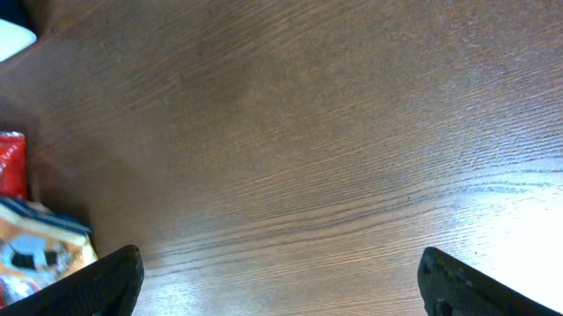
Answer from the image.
Q1. State whether the red snack packet at pixel [14, 141] appears left or right of the gripper.
A1. Left

Q2. depth of the red snack packet at pixel [14, 141]
A2. 31.9 centimetres

